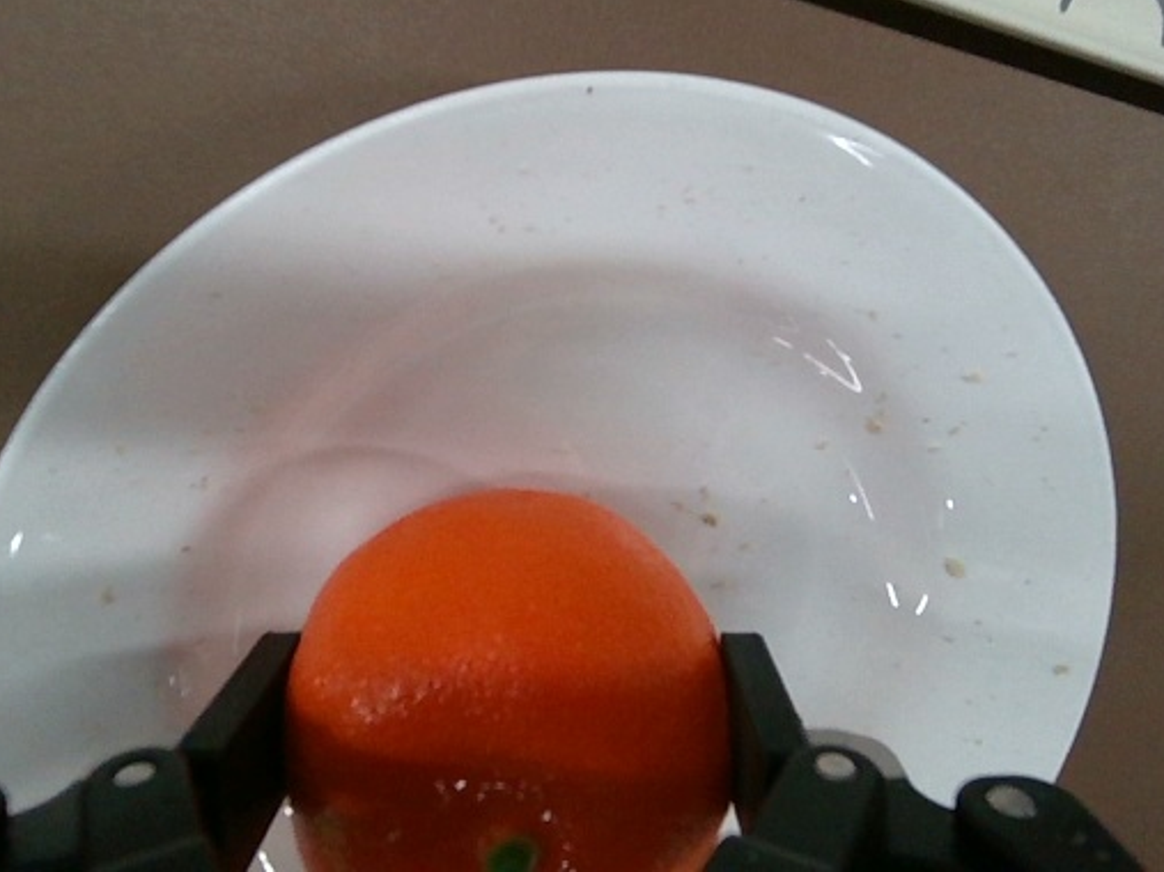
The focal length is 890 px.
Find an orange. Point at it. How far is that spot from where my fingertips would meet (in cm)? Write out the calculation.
Where the fingertips would meet: at (512, 667), depth ≈ 16.4 cm
Orange: at (506, 678), depth ≈ 12.6 cm
Ahead = object depth − fingertip depth = 12.6 − 16.4 = -3.8 cm
Right of the fingertips ≈ 0.2 cm
Down from the fingertips ≈ -1.3 cm
Distance = √(ahead² + right² + down²) = √((-3.8)² + 0.2² + (-1.3)²) = 4.0 cm
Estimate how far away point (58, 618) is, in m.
0.15
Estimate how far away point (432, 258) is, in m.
0.16
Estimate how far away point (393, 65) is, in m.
0.17
